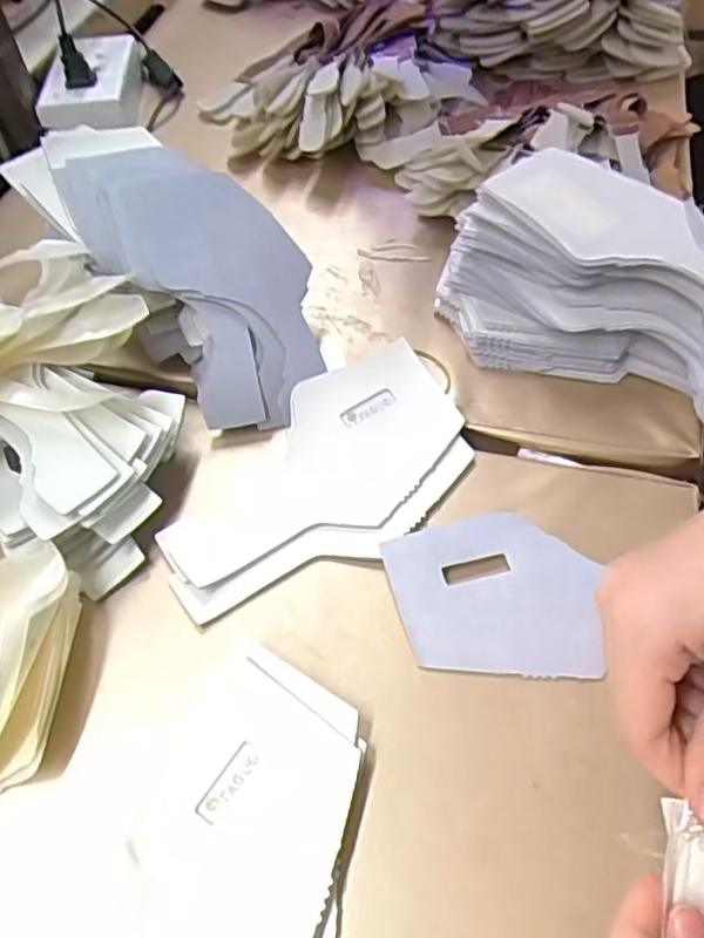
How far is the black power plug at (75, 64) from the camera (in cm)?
59.4
